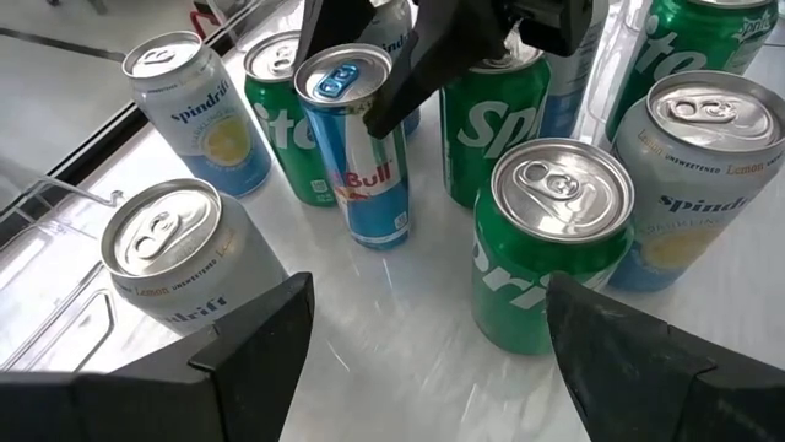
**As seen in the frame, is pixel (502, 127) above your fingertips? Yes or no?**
Yes

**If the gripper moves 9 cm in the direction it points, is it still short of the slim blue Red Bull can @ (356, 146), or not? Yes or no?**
Yes

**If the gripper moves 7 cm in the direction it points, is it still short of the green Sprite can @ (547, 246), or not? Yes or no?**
No

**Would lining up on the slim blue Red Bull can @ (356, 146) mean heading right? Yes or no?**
No

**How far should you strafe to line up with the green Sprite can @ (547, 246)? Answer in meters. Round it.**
0.05 m right

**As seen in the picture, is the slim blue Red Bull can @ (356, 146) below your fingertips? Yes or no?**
No

